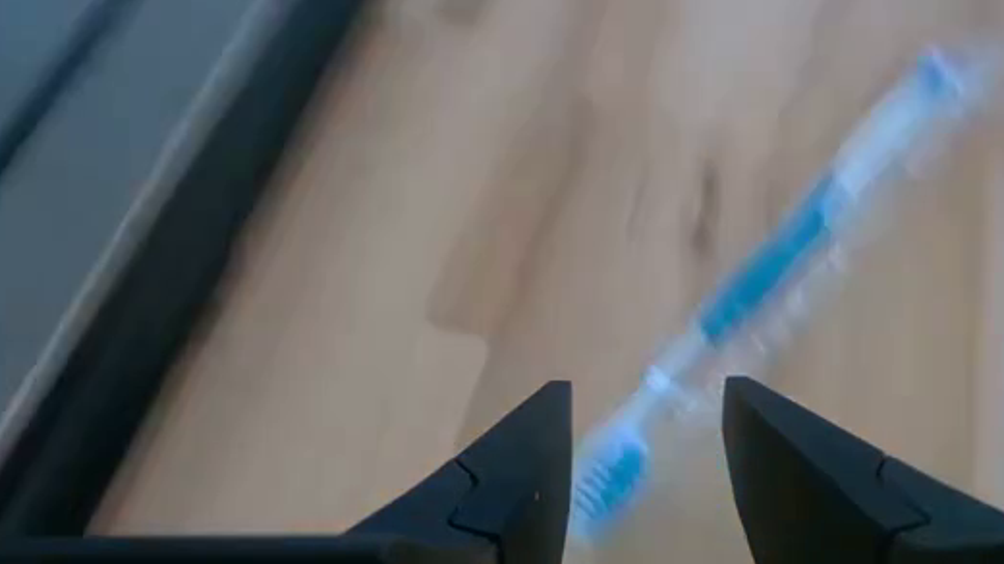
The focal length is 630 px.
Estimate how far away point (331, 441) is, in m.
0.177
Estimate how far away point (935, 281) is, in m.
0.179
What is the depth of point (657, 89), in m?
0.217
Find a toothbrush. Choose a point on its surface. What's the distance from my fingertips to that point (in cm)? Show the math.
Where the fingertips would meet: pixel (654, 395), depth ≈ 11.0 cm
Toothbrush: pixel (753, 310), depth ≈ 18.1 cm
Forward = object depth − fingertip depth = 18.1 − 11.0 = 7.1 cm
Right of the fingertips ≈ 3.5 cm
Down from the fingertips ≈ -1.2 cm
Distance = √(forward² + right² + down²) = √(7.1² + 3.5² + (-1.2)²) = 8.0 cm
